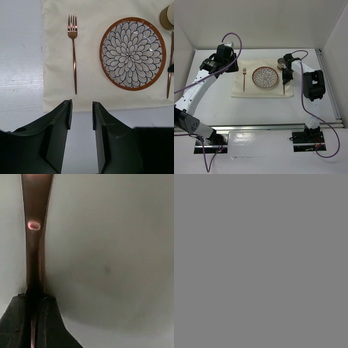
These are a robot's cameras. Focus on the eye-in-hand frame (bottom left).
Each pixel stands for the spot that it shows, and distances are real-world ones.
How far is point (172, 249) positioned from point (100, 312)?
0.135 ft

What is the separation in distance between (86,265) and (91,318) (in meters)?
0.030

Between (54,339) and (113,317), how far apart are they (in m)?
0.055

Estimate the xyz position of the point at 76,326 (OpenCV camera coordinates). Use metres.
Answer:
(-0.005, 0.029, 0.151)

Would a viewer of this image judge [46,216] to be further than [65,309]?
No

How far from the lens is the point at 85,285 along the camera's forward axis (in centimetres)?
13.5

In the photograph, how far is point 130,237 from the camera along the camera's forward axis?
0.120m

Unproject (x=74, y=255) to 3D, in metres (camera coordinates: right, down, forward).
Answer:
(-0.005, -0.002, 0.126)

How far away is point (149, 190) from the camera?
110mm

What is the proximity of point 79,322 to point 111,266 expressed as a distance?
0.117 ft

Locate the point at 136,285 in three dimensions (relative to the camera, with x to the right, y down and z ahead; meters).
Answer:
(0.019, 0.010, 0.134)

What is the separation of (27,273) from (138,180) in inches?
2.25

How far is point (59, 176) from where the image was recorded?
0.107 metres

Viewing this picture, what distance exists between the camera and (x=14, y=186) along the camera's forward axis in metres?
0.110

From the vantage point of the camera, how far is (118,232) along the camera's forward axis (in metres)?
0.119

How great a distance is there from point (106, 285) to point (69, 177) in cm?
4.7

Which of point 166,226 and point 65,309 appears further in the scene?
point 65,309

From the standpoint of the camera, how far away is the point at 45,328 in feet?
0.339

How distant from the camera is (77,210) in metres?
0.114

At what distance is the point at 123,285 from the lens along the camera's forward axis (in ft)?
0.439
